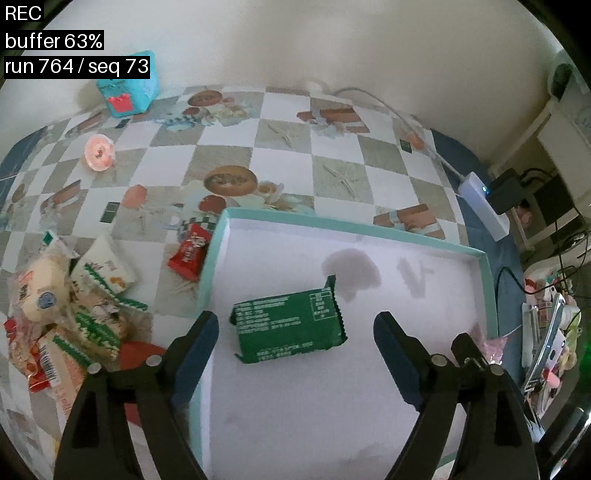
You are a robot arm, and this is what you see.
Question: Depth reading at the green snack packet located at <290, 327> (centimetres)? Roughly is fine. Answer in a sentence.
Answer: From the viewpoint of this photo, the green snack packet located at <290, 327> is 14 centimetres away.

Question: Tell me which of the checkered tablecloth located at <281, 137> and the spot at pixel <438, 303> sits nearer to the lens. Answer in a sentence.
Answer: Weighing the checkered tablecloth located at <281, 137> against the spot at pixel <438, 303> for camera distance, the nearer is the spot at pixel <438, 303>.

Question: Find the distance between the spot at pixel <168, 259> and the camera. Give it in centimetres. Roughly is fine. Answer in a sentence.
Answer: The depth at the spot at pixel <168, 259> is 17 centimetres.

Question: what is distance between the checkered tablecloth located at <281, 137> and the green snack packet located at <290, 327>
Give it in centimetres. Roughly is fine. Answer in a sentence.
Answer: Measured point to point, the checkered tablecloth located at <281, 137> and the green snack packet located at <290, 327> are 21 centimetres apart.

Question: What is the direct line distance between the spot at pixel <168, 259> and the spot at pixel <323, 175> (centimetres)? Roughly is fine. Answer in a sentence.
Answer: As the crow flies, the spot at pixel <168, 259> to the spot at pixel <323, 175> is 17 centimetres.

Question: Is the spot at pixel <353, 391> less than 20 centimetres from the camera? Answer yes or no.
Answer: yes

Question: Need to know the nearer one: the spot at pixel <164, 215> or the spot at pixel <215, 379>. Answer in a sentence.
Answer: Of the spot at pixel <164, 215> and the spot at pixel <215, 379>, the one in front from the camera's view is the spot at pixel <215, 379>.

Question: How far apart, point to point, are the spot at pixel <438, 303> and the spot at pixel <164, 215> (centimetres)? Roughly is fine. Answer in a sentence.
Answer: Measured in 3D, the distance from the spot at pixel <438, 303> to the spot at pixel <164, 215> is 28 centimetres.

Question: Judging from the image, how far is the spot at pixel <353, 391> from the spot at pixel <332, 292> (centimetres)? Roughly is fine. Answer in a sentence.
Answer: Measured point to point, the spot at pixel <353, 391> and the spot at pixel <332, 292> are 9 centimetres apart.

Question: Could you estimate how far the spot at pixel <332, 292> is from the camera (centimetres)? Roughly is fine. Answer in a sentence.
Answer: From where the picture was taken, the spot at pixel <332, 292> is about 16 centimetres away.

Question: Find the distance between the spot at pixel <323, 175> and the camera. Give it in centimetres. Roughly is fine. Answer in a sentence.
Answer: The estimated depth of the spot at pixel <323, 175> from the camera is 23 centimetres.

